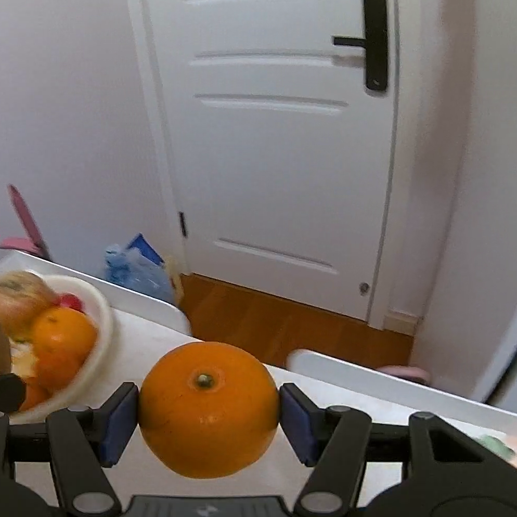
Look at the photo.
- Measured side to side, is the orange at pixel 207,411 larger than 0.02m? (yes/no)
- yes
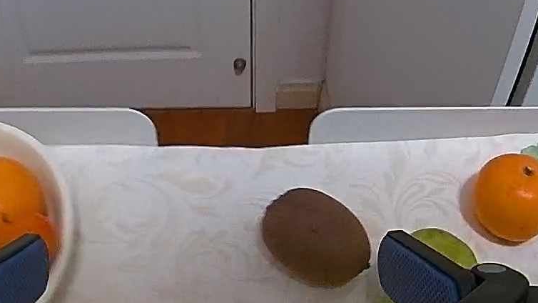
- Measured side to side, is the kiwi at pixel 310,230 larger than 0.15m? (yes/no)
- no
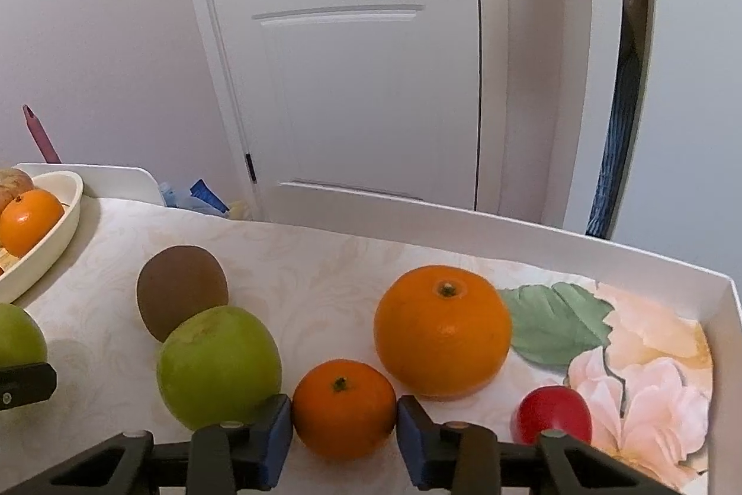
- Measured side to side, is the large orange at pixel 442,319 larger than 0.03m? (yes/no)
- yes
